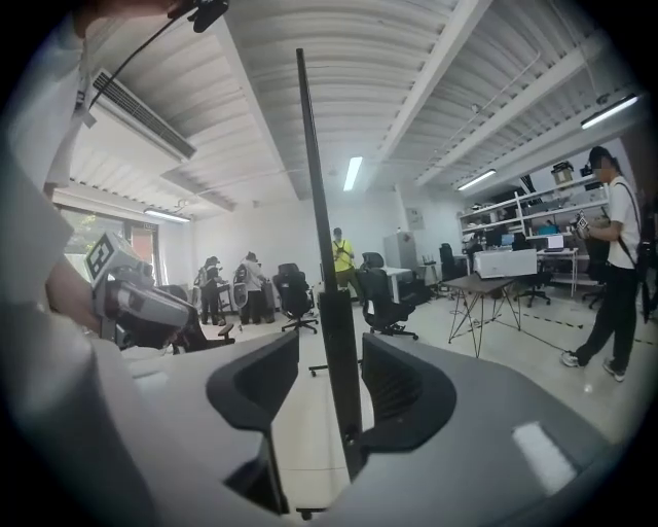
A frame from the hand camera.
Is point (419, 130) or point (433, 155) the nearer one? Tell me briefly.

point (419, 130)

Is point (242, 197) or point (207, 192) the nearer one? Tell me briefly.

point (207, 192)

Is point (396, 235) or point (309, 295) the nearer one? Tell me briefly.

point (309, 295)

